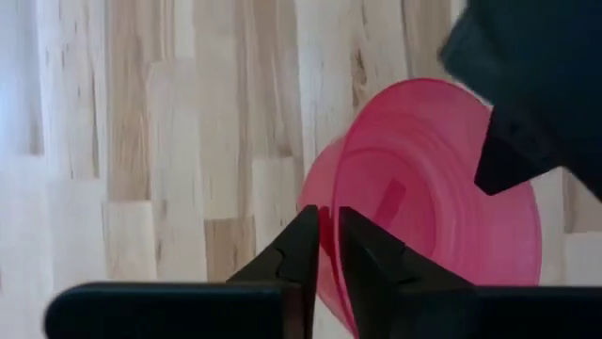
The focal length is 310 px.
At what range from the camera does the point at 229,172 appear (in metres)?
0.26

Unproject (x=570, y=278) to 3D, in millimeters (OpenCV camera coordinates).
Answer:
(232, 91, 262)

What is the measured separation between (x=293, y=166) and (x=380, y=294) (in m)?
0.19

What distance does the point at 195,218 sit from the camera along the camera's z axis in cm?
25.5

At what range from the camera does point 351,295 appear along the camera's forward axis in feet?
0.29

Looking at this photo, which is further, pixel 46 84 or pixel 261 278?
pixel 46 84

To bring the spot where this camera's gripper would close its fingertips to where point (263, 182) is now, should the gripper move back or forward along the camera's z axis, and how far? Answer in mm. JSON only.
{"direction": "forward", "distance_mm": 146}

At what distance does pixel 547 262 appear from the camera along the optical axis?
26.1 centimetres

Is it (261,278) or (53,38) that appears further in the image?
(53,38)

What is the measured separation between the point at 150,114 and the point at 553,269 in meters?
0.37

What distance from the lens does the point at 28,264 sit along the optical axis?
0.25m

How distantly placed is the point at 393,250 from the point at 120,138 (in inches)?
10.03

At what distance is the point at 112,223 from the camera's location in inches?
9.97

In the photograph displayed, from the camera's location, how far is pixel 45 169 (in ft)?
0.82

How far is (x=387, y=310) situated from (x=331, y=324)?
22.0 centimetres

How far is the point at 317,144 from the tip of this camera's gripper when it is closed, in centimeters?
15.2

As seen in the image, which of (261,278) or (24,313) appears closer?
(261,278)

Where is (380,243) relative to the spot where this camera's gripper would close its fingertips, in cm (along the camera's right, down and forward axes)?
(0.9, -0.2, -3.4)

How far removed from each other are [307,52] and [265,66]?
3.7cm

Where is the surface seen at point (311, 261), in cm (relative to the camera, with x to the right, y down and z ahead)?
(0.2, 2.0, 6.9)

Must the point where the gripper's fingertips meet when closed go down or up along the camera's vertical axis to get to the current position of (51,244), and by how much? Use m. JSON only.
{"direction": "down", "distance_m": 0.041}

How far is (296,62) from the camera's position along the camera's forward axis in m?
0.25

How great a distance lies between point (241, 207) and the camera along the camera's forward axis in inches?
10.05

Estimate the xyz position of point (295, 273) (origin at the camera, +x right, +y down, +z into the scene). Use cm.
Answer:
(-0.2, 2.0, 6.2)

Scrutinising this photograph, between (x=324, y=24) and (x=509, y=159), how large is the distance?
18.5cm
